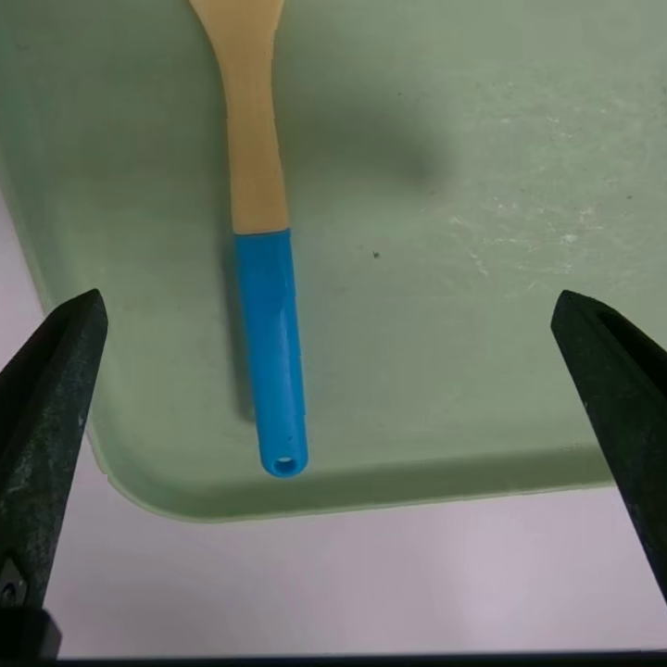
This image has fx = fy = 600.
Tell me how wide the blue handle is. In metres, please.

0.014 meters.

